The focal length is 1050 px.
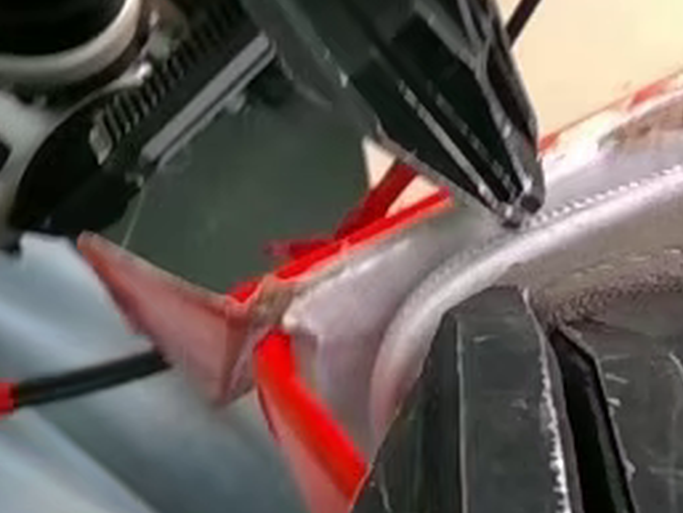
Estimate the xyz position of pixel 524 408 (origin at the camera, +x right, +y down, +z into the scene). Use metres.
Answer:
(0.013, 0.011, 0.073)

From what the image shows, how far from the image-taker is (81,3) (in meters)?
0.29

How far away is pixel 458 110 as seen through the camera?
0.412 feet

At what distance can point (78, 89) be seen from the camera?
0.32 m

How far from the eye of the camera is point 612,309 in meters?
0.11

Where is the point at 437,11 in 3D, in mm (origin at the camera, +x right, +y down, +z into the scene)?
(12, -30, 131)

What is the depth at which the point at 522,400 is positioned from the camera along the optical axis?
0.07m

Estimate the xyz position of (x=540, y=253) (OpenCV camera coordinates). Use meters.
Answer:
(0.024, 0.000, 0.123)

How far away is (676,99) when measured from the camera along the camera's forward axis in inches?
5.29

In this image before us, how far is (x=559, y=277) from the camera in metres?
0.12

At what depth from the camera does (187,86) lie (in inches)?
7.29

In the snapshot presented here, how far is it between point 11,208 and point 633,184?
0.25 m

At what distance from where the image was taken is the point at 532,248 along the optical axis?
124 millimetres
